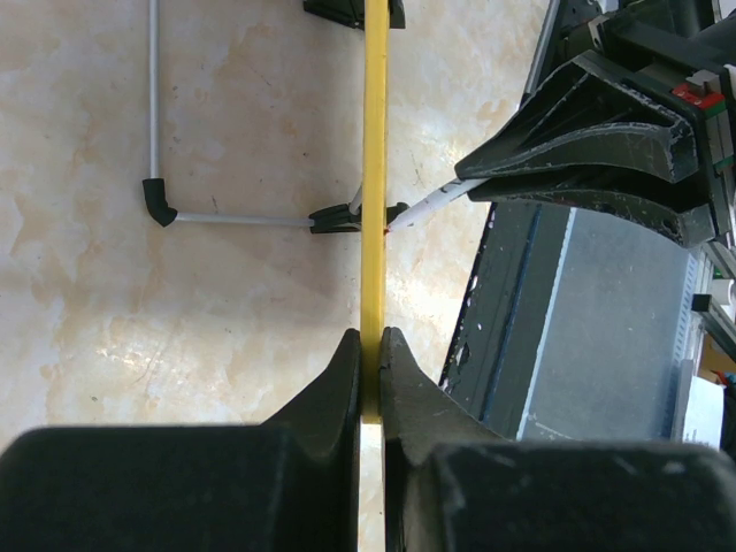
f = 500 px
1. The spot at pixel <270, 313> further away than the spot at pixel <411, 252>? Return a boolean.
false
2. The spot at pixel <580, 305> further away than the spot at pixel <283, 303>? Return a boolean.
true
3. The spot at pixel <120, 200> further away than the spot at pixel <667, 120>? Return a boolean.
true
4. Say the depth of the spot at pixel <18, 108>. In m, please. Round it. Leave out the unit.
0.23
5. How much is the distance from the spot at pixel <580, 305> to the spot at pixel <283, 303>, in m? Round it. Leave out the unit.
0.38
